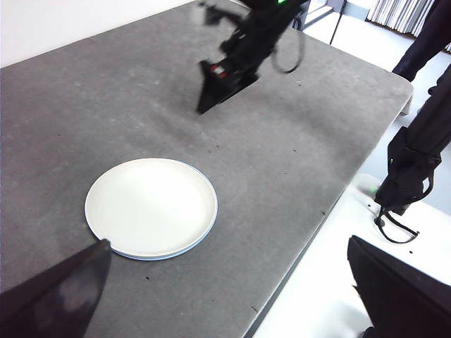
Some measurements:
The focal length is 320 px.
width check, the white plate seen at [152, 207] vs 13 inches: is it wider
No.
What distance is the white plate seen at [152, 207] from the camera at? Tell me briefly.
The depth of the white plate seen at [152, 207] is 54.3 centimetres.
